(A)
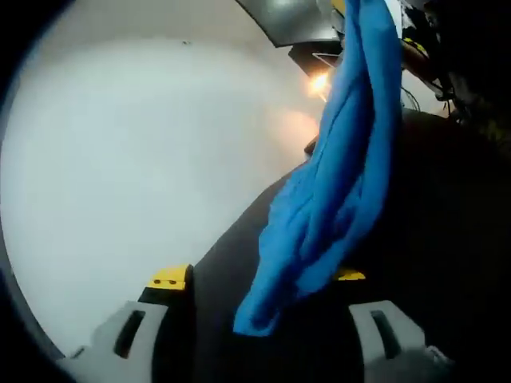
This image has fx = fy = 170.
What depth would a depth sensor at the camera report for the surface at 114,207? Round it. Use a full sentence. The camera depth at the surface at 114,207 is 40 cm.
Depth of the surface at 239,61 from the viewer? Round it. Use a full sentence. The surface at 239,61 appears at a camera distance of 148 cm.
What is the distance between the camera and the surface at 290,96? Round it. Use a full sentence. The distance from the camera to the surface at 290,96 is 186 cm.
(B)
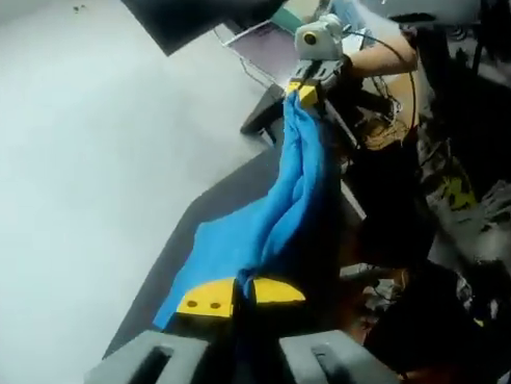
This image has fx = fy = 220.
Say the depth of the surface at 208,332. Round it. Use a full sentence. Measured from the camera, the surface at 208,332 is 6 cm away.
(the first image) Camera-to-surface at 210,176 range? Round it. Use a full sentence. The surface at 210,176 appears at a camera distance of 71 cm.
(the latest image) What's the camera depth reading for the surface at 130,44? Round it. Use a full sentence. The camera is separated from the surface at 130,44 by 100 cm.
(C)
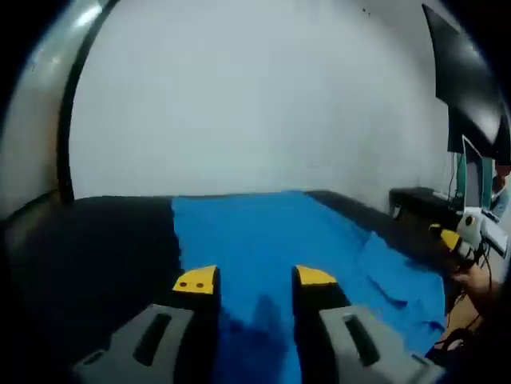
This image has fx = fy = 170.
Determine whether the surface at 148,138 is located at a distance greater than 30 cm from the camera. Yes.
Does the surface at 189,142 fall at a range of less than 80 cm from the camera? Yes.
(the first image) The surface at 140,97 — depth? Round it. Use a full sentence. Measured from the camera, the surface at 140,97 is 60 cm away.
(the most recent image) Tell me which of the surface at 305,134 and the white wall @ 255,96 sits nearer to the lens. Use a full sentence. In the depth comparison of the surface at 305,134 and the white wall @ 255,96, the closer one is the white wall @ 255,96.
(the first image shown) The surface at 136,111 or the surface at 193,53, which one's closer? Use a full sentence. Of the surface at 193,53 and the surface at 136,111, the lower depth value goes to the surface at 136,111.
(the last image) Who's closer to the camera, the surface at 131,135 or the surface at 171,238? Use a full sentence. Between the surface at 131,135 and the surface at 171,238, the one that comes first in depth is the surface at 171,238.
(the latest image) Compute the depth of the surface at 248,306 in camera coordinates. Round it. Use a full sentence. As far as I can tell, the surface at 248,306 is 16 cm from the camera.
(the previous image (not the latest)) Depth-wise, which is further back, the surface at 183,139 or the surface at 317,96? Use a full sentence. Of the surface at 183,139 and the surface at 317,96, the more distant from the viewpoint is the surface at 183,139.
